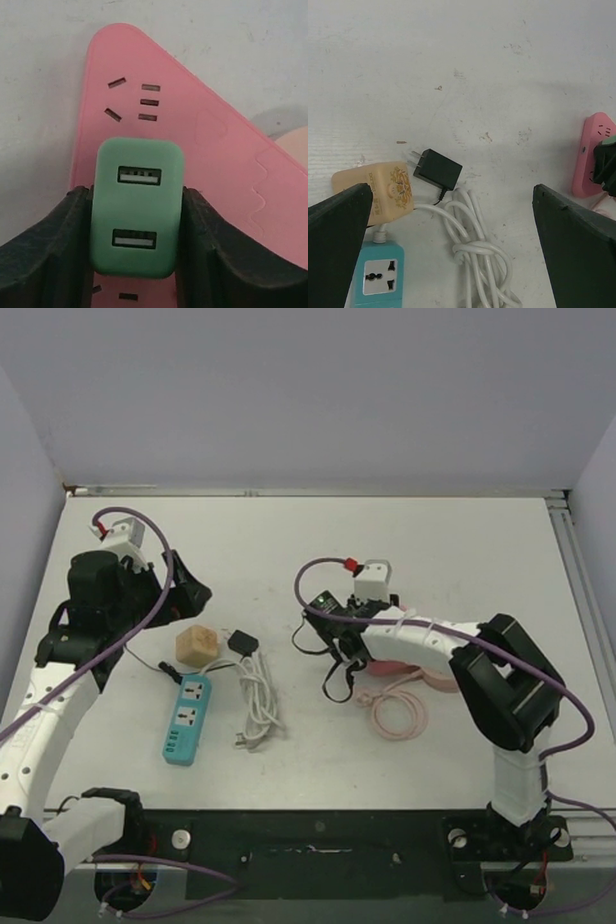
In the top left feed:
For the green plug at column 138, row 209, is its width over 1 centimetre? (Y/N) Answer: Y
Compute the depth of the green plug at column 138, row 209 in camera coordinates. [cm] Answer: The green plug at column 138, row 209 appears at a camera distance of 11.4 centimetres.
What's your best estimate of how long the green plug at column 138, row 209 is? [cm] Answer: In the real world, the longest dimension of the green plug at column 138, row 209 is about 4.0 centimetres.
